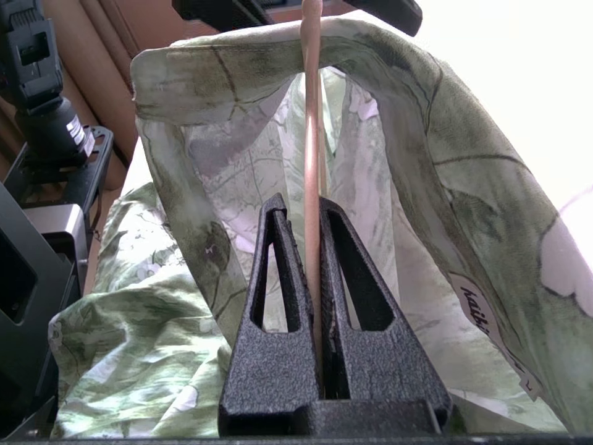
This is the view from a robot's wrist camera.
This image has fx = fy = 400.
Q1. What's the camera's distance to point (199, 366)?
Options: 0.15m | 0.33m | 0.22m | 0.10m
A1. 0.33m

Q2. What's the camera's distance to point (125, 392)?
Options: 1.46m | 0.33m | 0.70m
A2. 0.33m

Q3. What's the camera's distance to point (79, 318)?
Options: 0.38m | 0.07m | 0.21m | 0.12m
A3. 0.38m

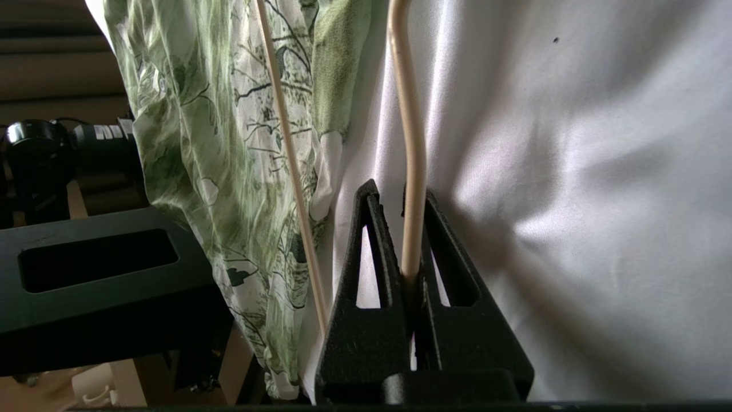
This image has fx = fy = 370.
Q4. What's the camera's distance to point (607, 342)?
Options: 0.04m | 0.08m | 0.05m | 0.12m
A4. 0.08m

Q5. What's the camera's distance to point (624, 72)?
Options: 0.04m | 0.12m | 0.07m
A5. 0.07m

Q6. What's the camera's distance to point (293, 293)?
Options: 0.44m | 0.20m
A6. 0.20m

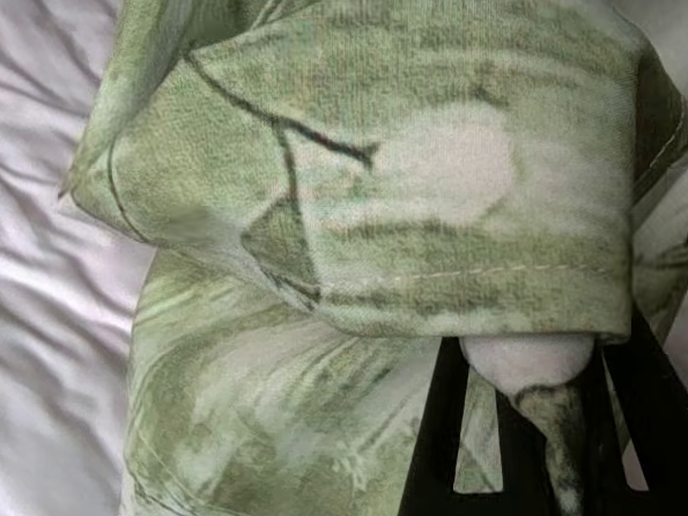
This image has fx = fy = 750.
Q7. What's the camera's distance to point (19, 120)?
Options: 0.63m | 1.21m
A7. 0.63m

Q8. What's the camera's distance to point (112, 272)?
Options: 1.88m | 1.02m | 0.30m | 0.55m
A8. 0.55m

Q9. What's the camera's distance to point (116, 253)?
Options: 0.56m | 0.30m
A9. 0.56m

